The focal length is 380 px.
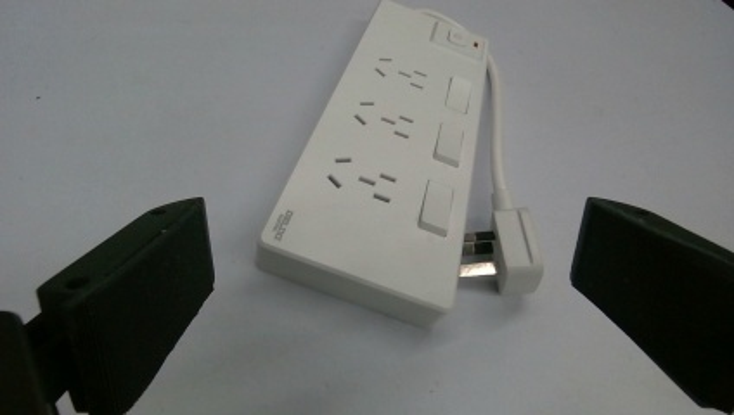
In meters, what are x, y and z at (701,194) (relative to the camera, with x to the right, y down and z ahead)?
(0.246, -0.010, 0.274)

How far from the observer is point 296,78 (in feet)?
0.789

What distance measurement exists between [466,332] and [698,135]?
0.299 m

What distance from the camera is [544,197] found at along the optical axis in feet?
0.767

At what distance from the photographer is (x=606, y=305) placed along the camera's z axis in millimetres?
85

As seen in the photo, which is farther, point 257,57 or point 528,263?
point 257,57

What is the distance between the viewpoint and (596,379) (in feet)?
0.585

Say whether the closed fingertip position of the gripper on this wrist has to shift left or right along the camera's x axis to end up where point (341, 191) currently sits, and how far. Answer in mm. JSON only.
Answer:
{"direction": "left", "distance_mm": 21}

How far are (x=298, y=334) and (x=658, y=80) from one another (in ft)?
1.313

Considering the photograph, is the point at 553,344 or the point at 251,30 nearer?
the point at 553,344

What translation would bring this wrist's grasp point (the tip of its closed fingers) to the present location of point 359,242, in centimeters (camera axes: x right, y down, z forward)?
(-1.3, 1.3, 4.9)

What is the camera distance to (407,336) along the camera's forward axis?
16.9cm

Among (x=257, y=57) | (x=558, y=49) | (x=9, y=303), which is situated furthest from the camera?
(x=558, y=49)

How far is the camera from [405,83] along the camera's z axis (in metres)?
0.224

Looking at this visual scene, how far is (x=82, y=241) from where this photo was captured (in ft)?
0.517

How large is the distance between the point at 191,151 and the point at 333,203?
0.278 ft

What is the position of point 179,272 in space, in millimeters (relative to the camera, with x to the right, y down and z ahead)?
(-39, 13, 78)

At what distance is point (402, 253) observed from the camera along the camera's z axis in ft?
0.533

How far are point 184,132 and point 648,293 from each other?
0.206 meters

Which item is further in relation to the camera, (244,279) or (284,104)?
(284,104)

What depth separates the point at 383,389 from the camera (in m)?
0.155

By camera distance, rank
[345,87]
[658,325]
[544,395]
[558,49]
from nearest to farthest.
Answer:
[658,325] < [544,395] < [345,87] < [558,49]

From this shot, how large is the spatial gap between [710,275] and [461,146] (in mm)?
149

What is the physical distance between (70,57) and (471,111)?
0.755 feet

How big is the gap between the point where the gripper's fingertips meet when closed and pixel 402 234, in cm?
5.7

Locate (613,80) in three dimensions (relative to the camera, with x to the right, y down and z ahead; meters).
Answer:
(0.219, -0.113, 0.331)

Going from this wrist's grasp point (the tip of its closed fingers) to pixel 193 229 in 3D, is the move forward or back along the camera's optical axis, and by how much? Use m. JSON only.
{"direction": "back", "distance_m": 0.028}
